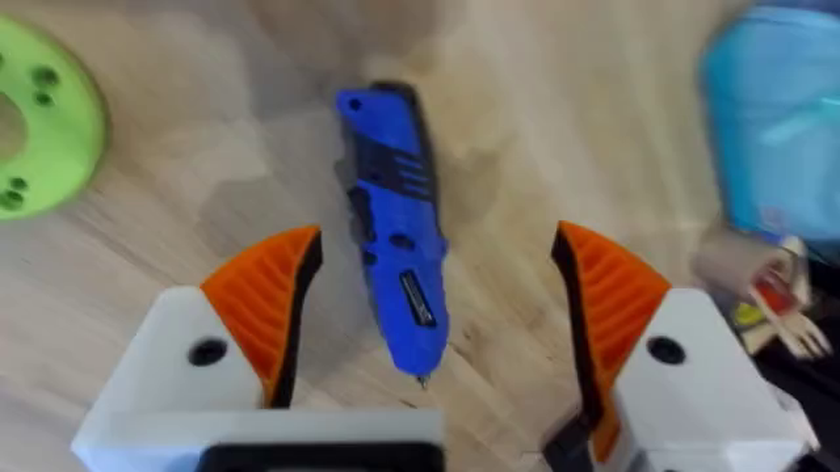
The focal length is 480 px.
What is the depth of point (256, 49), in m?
0.249
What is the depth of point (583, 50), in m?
0.325
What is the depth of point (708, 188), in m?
0.439
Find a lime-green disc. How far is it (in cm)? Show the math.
Location: (40, 125)
Endpoints: (53, 41), (53, 207)
Apparent size = 207 − 41 = 166 px
Actual size ≈ 7.6 cm
Distance = focal length × actual size / apparent size = 480 × 7.6 / 166 = 22.0 cm
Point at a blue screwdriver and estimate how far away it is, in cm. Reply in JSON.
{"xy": [395, 223], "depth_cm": 28.2}
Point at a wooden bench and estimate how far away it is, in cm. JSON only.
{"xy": [551, 119], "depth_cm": 34.0}
